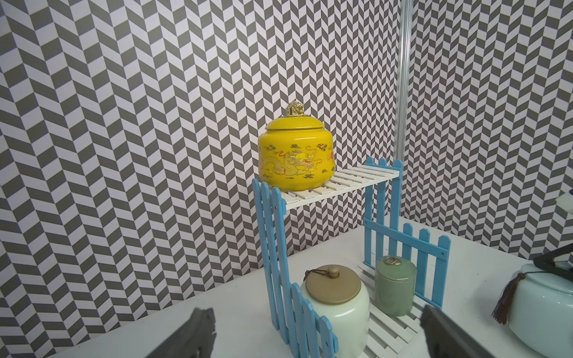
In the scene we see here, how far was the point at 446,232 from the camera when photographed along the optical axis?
718mm

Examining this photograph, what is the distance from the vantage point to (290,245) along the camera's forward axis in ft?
2.348

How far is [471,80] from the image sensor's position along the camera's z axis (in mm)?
644

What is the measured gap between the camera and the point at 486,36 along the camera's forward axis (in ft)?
1.961

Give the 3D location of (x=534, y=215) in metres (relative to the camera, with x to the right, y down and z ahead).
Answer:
(0.715, 0.097, 0.556)

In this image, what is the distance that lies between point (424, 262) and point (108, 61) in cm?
72.8

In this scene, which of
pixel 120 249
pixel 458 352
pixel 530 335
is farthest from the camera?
pixel 120 249

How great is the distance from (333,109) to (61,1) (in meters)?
0.620

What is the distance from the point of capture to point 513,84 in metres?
0.561

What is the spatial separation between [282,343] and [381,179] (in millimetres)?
354

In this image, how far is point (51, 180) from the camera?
0.440 m

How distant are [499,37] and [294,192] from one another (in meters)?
0.742

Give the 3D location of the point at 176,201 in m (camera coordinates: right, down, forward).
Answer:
(-0.259, 0.053, 0.538)

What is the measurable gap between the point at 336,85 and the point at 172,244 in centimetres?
64.2

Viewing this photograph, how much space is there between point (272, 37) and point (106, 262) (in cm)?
62.9

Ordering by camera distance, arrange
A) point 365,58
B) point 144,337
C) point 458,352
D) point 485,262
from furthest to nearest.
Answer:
1. point 365,58
2. point 485,262
3. point 144,337
4. point 458,352

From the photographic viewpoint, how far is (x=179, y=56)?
0.498 m

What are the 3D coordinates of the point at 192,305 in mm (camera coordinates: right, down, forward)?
(-225, 288, 531)

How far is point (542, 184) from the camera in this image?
0.534 metres

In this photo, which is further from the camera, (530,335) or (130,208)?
(130,208)

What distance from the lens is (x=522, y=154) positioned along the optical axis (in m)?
0.562

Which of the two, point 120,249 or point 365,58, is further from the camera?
point 365,58

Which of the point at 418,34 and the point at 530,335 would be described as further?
the point at 418,34
